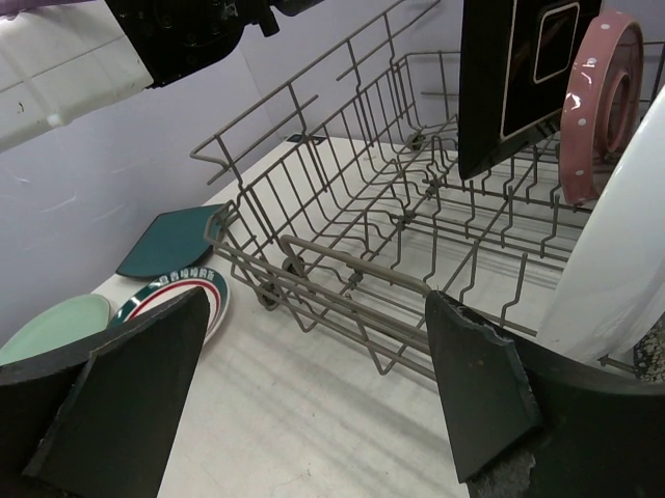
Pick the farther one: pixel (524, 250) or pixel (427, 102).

pixel (427, 102)

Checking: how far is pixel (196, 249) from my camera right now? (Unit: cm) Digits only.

68.4

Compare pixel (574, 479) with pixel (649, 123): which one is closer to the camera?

pixel (574, 479)

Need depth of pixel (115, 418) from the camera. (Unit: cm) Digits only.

8.6

